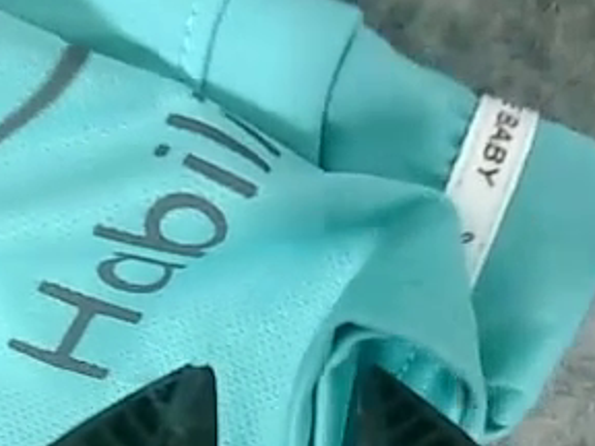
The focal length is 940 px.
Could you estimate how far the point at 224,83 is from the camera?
163 millimetres

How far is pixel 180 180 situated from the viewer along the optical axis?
0.152 meters

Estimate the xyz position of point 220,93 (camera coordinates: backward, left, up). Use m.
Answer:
(-0.163, 0.014, 0.023)

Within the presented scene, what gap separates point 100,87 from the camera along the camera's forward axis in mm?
150

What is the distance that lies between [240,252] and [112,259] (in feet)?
0.070

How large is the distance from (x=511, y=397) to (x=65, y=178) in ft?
0.308

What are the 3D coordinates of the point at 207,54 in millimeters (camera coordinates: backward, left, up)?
(-163, 16, 29)

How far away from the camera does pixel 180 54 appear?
16.3cm

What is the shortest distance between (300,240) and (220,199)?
0.015m

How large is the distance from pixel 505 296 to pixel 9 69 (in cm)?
9.8

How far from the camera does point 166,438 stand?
11.4 cm

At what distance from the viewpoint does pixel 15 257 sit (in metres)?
0.153

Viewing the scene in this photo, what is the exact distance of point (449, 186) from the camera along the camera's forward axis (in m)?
0.172

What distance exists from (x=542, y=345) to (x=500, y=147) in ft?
0.128

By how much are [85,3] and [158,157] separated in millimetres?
33

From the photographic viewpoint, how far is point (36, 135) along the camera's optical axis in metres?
0.149

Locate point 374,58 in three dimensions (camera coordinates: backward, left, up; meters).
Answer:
(-0.167, -0.014, 0.029)

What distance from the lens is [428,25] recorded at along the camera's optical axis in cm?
16.8
